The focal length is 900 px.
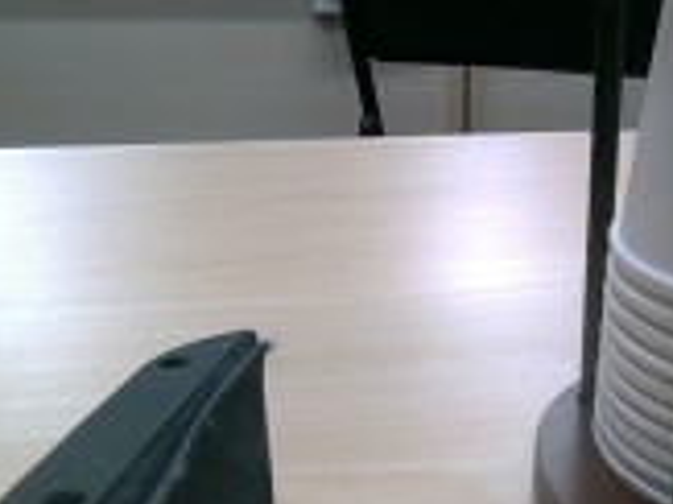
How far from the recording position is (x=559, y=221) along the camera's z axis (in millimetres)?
396

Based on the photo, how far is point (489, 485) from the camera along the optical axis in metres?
0.219

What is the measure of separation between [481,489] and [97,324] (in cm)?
15.6

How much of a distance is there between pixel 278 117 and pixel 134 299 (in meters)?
1.288

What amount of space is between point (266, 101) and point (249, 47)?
0.091 meters

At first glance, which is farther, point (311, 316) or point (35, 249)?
point (35, 249)

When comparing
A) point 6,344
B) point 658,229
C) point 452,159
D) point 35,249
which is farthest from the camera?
point 452,159

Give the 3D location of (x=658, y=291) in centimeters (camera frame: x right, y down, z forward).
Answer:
(6.5, 0.8, 17.4)

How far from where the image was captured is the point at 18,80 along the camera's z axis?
155.1 centimetres

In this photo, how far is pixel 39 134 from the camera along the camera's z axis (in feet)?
5.193

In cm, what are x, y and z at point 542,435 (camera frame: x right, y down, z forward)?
(5.2, 4.6, 21.7)

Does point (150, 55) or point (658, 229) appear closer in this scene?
point (658, 229)

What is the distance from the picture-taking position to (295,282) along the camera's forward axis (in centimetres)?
34.6

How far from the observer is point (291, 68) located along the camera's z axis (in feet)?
5.151

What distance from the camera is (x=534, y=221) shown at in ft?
1.304

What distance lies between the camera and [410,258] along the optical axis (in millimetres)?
362

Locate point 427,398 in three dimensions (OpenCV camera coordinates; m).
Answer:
(0.027, 0.043, 0.261)

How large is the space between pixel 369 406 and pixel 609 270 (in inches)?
3.62

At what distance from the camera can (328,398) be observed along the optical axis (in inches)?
10.43

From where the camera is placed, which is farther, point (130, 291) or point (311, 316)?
point (130, 291)

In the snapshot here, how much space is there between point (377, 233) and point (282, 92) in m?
1.227

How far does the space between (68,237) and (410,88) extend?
1260 mm

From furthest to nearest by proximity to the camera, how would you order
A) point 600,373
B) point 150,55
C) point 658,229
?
point 150,55
point 600,373
point 658,229
